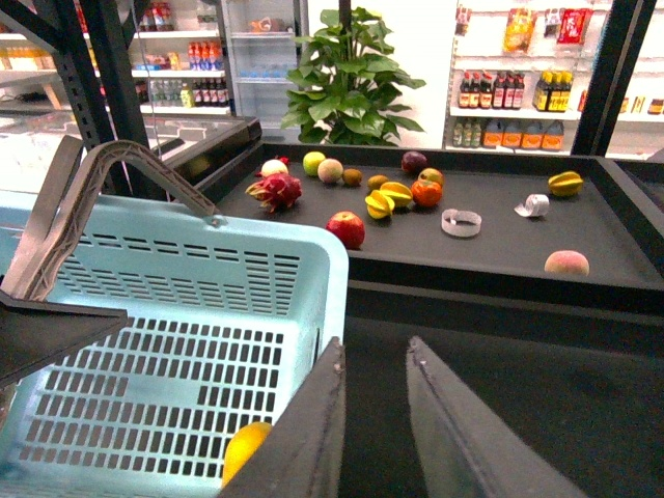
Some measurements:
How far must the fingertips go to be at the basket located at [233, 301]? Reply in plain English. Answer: Distance is 15.8 inches.
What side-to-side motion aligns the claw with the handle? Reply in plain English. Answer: I'd say 6.9 inches to the left.
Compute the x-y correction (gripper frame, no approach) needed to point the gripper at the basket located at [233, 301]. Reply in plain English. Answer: Move the gripper 4.9 inches to the left and 8.6 inches down.
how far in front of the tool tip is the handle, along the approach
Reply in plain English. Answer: 5.9 inches from the fingertips.
